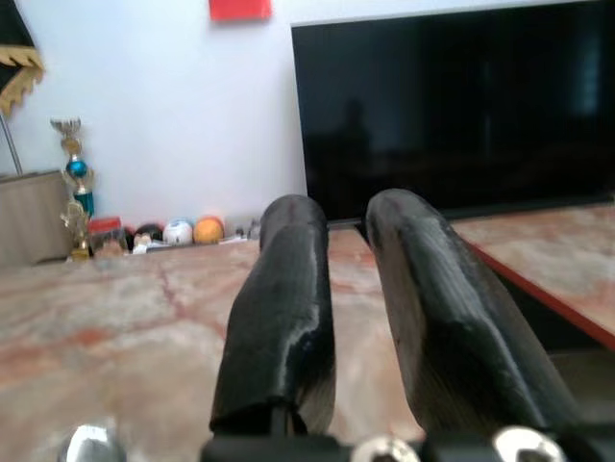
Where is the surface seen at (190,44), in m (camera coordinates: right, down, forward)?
(-0.270, -0.428, 0.901)

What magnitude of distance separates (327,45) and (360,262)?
19.46 inches

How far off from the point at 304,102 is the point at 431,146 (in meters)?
0.32

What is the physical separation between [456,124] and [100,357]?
831 millimetres

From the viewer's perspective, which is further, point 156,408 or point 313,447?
point 156,408

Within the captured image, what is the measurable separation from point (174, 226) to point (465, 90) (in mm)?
770

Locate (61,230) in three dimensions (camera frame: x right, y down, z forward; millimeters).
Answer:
(-623, 9, 976)

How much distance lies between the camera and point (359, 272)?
1.888 feet

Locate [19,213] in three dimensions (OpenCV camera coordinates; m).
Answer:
(-0.669, -0.033, 0.896)

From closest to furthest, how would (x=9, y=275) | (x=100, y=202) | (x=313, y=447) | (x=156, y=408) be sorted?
(x=313, y=447), (x=156, y=408), (x=9, y=275), (x=100, y=202)

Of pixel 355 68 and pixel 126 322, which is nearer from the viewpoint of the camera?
pixel 126 322

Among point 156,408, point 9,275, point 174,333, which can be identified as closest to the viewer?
point 156,408

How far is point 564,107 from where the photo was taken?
0.89m

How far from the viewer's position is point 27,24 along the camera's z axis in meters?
0.88

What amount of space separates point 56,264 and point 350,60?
768 millimetres

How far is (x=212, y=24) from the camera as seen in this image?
2.922 ft

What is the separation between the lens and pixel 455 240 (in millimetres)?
74

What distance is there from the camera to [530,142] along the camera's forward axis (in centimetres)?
90.9

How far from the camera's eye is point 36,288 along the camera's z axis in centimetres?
71.4

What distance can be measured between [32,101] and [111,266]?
482 mm

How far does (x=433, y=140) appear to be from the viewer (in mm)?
893

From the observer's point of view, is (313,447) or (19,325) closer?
(313,447)

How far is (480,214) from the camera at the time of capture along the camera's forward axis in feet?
2.99
